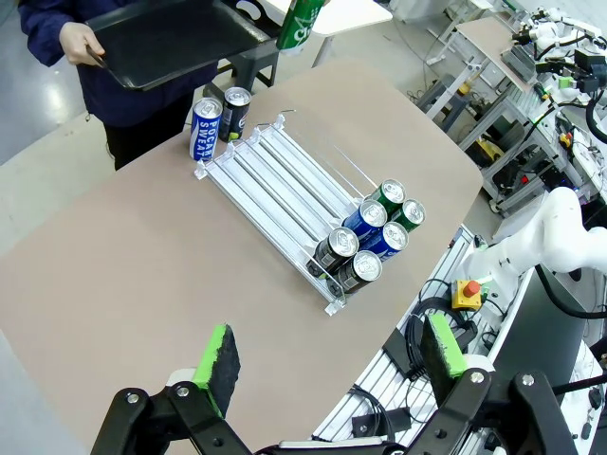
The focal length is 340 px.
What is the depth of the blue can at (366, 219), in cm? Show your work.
Physical span ≈ 4.7 cm
Edge pixels: (357, 210), (377, 230)
Span in the image = sqrt((377 - 357)^2 + (230 - 210)^2) = 28 px
Depth = focal length * physical span / span in the image = 340 * 4.7 / 28 = 57.1 cm
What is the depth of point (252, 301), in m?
0.58
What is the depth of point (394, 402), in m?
0.73
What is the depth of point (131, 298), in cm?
51.4
